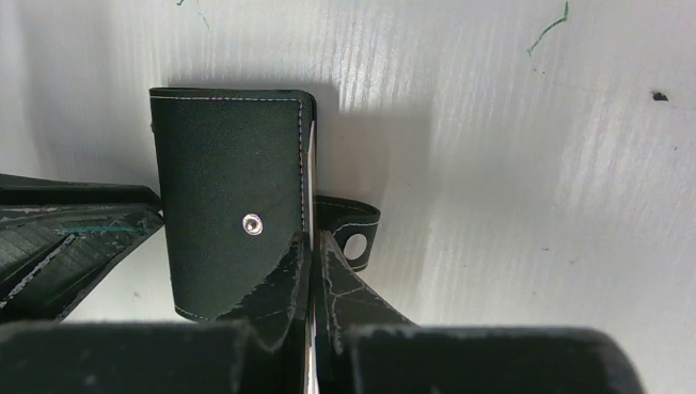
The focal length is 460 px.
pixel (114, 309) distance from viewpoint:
26 centimetres
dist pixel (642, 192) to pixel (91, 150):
24 centimetres
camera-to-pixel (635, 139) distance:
14 centimetres
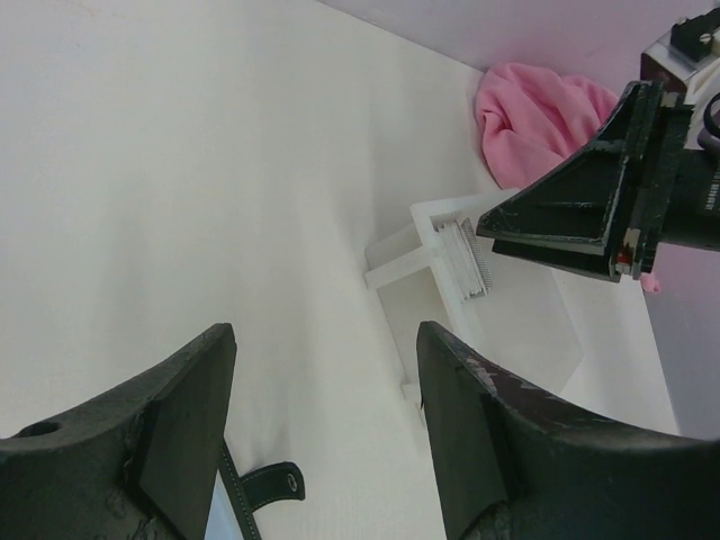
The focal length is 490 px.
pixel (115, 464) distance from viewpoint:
6 centimetres
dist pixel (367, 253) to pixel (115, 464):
33 centimetres
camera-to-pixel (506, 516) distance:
8 centimetres
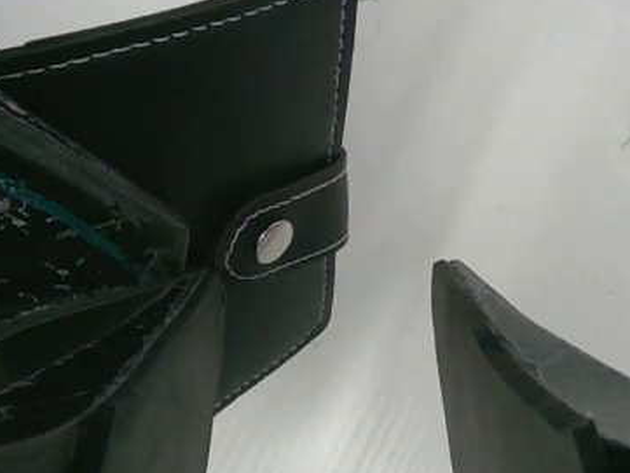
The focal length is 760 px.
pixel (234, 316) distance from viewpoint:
16 centimetres
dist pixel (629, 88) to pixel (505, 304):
26 centimetres
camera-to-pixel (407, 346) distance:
31 centimetres
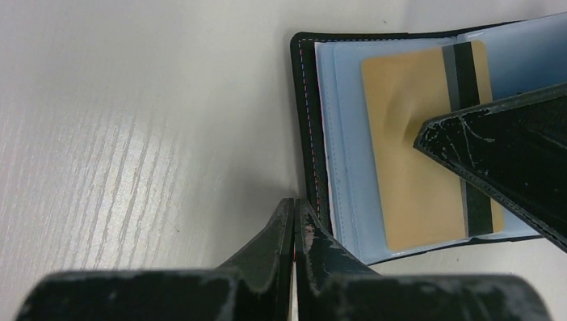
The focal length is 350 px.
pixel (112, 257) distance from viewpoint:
14 centimetres
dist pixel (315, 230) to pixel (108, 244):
9 centimetres
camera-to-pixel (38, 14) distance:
13 centimetres
